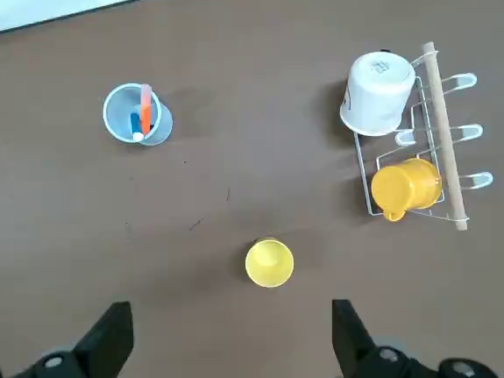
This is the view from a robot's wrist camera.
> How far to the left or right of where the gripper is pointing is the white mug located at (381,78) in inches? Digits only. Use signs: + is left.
-7.0
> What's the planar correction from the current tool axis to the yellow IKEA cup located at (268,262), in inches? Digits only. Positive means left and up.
-1.3, -5.1
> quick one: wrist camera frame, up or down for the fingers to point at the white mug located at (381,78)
up
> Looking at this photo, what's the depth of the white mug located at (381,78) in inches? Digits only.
17.7
